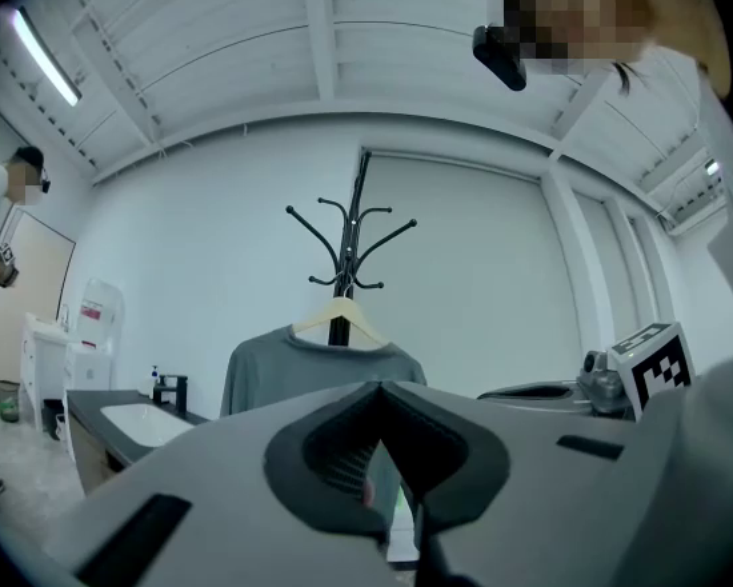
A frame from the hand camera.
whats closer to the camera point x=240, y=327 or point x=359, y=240 point x=240, y=327
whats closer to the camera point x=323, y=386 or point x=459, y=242 point x=323, y=386
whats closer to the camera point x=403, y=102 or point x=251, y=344 point x=251, y=344
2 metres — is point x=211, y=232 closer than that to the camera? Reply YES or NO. YES.
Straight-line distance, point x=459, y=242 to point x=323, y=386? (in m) 1.135
